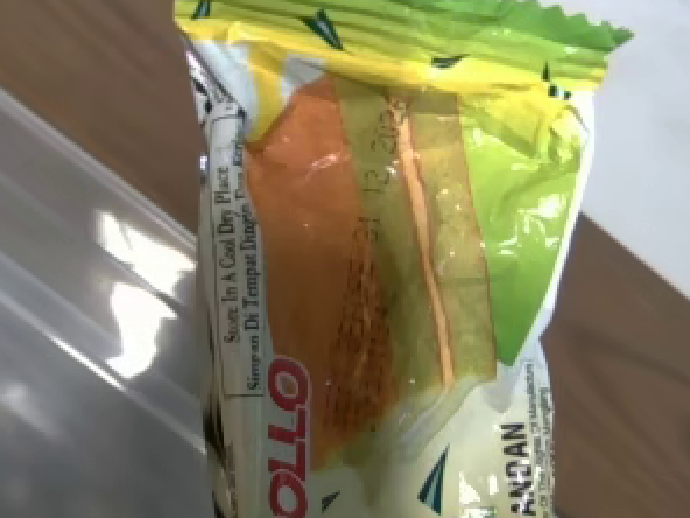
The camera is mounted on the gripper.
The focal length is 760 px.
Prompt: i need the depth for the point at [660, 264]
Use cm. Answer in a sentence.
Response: I'd estimate 53.1 cm.

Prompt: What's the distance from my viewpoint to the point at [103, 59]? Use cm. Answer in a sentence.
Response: That's 38.2 cm.

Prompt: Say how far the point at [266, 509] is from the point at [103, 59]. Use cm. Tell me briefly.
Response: Close to 34.1 cm.

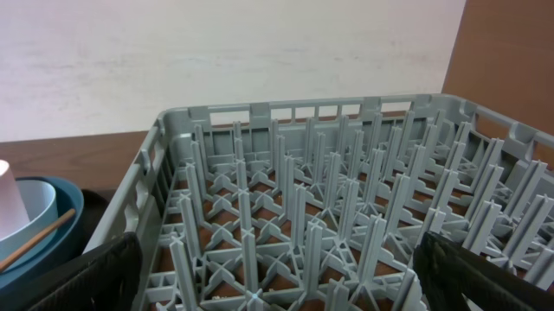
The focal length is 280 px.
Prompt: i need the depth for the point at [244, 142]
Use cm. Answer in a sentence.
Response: I'd estimate 44.4 cm.

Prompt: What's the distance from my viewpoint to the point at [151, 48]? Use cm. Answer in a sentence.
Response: That's 51.2 cm.

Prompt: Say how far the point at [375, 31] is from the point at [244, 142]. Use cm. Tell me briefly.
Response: Close to 36.2 cm.

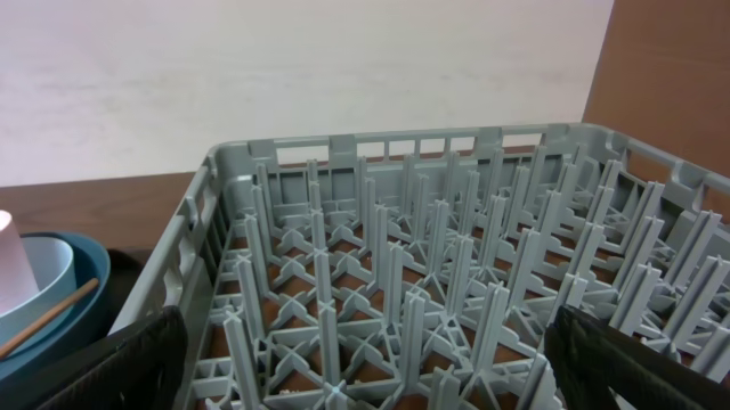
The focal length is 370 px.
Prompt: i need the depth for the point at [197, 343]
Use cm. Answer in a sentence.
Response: I'd estimate 27.0 cm.

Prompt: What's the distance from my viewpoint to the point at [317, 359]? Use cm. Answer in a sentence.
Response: That's 27.3 cm.

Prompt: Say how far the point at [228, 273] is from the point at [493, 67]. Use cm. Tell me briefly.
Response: Close to 49.7 cm.

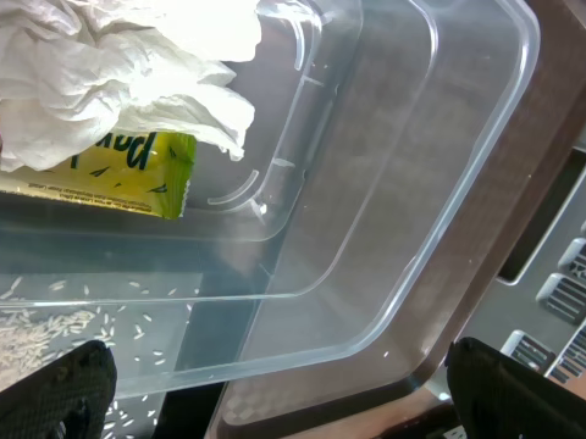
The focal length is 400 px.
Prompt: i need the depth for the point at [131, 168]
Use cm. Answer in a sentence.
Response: I'd estimate 14.8 cm.

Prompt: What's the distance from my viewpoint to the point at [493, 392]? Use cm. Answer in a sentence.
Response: That's 7.5 cm.

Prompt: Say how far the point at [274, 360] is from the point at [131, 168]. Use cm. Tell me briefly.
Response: Close to 19.6 cm.

